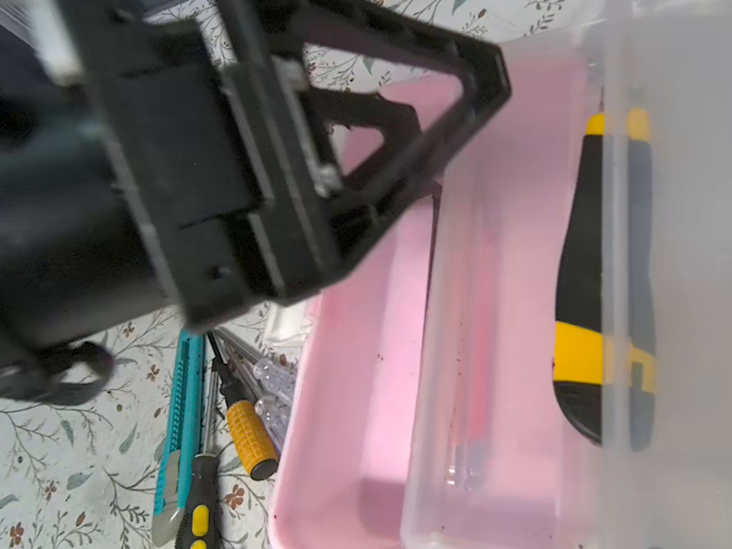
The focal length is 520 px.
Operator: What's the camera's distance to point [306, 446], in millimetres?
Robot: 291 millimetres
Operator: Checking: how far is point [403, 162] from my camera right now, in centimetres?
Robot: 13.0 centimetres
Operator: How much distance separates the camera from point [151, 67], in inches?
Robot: 4.1 inches
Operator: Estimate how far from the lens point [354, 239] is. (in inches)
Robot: 4.7 inches
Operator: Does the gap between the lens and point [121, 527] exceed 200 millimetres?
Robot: Yes
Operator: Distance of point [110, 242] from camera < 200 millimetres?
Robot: Yes
